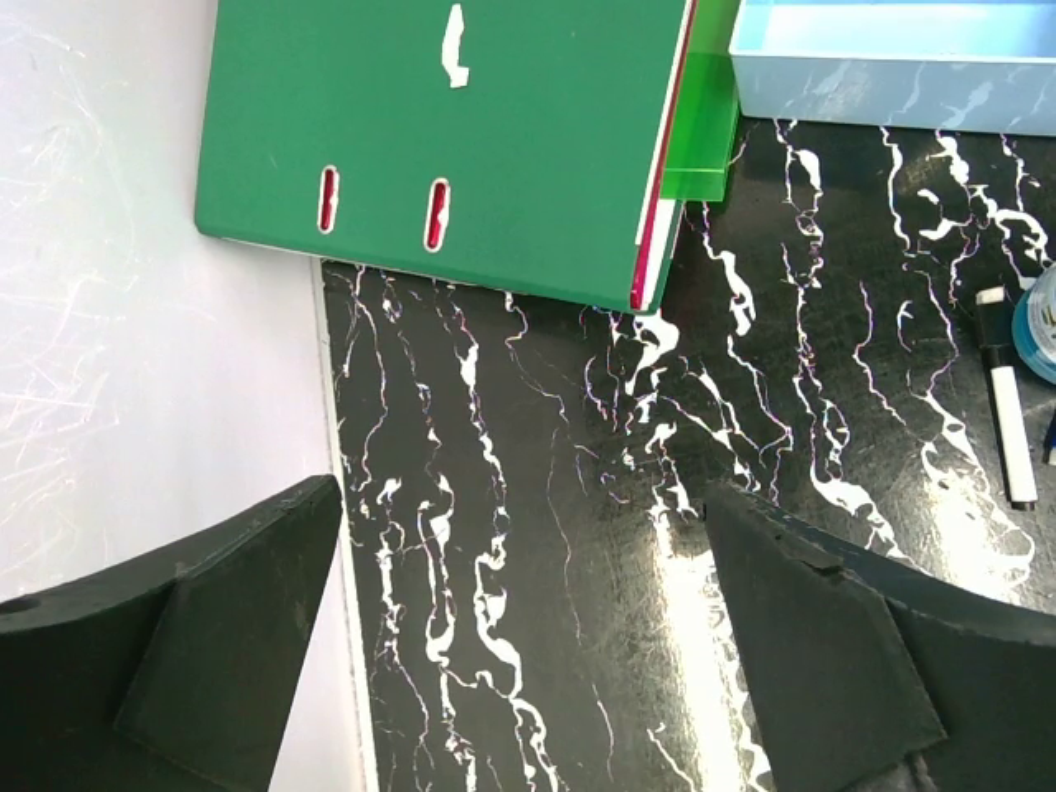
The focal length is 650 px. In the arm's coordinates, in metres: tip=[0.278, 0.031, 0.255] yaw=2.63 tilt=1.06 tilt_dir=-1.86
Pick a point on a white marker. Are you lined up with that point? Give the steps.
White marker: at (1004, 396)
Spot straight below the gripper: (679, 496)
Error right in the image ≈ 0.163 m
Error up in the image ≈ 0.050 m
Image right, in the arm's axes = (cos(yaw), sin(yaw)) = (cos(2.63), sin(2.63)) = (-0.872, 0.490)
Image up, in the arm's axes = (-sin(yaw), cos(yaw)) = (-0.490, -0.872)
Move = error right * image right + error up * image up = 0.163 * (-0.872, 0.490) + 0.050 * (-0.490, -0.872) = (-0.167, 0.036) m
Target = tip + move = (0.278, 0.031) + (-0.167, 0.036) = (0.111, 0.067) m
Length of the move = sqrt((-0.167)^2 + 0.036^2) = 0.171 m
Lined up (within 0.02 m)? 0.171 >= 0.02, so no
